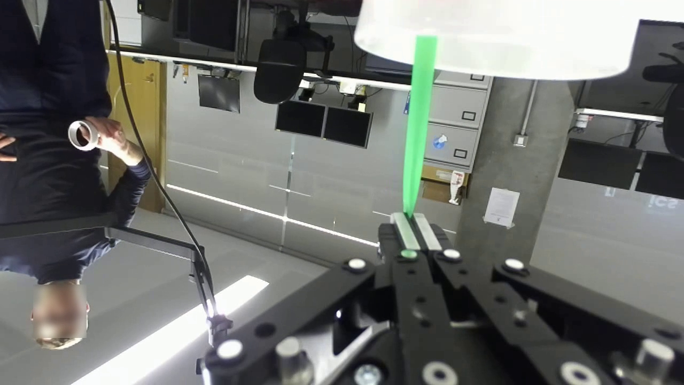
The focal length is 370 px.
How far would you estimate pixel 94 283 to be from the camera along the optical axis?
105.47 inches

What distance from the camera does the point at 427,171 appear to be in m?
3.091

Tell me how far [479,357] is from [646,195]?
11.958ft

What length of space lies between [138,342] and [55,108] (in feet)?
4.656

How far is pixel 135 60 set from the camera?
421.3 centimetres

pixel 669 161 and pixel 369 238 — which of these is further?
pixel 369 238

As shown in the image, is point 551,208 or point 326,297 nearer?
point 326,297

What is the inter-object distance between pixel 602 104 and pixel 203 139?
12.775 feet

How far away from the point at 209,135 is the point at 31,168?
309.0 centimetres

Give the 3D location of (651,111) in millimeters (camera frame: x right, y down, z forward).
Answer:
(2239, -573, 2606)

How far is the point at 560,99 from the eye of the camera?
107.95 inches

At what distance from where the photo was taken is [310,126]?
145.59 inches

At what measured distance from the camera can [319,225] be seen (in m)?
4.036

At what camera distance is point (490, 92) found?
2.866m

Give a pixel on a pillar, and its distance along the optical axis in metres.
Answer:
(512, 161), 2.918 metres

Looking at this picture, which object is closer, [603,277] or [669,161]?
[669,161]

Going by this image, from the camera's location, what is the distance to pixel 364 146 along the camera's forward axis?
355.5cm

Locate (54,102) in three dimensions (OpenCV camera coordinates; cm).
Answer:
(-95.4, -30.2, 124.0)
